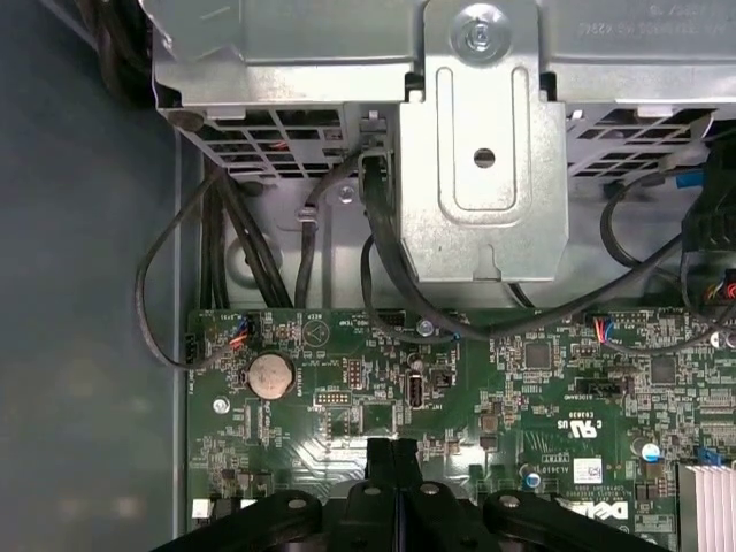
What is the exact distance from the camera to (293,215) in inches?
9.06

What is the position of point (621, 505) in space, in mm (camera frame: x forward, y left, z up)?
(206, -117, -103)

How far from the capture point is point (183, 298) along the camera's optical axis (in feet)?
0.69

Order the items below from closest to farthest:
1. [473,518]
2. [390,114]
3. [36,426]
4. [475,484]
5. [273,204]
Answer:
[473,518], [36,426], [390,114], [475,484], [273,204]

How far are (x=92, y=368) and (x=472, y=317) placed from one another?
152 mm

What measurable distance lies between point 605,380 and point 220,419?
0.585ft

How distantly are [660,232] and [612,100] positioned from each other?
0.396 ft

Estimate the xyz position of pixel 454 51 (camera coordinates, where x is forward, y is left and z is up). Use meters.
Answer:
(0.132, -0.026, 0.067)

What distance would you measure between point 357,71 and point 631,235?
167 mm

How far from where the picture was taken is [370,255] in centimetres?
22.6

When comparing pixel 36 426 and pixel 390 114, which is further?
pixel 390 114

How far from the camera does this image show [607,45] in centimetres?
13.3

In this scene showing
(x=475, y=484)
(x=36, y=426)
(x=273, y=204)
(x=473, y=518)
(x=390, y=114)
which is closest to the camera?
(x=473, y=518)

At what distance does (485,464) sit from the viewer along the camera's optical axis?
20.8cm

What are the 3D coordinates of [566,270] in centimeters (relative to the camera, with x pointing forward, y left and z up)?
(22.4, -9.9, 0.5)

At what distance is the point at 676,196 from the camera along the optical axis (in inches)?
8.90

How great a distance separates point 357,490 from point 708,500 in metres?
0.18

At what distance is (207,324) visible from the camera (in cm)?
21.2

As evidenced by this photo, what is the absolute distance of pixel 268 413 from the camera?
0.689ft

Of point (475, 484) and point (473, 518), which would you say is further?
point (475, 484)

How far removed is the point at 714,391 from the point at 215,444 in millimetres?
231

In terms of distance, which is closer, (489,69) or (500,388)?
(489,69)

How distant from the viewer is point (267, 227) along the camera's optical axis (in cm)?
23.1
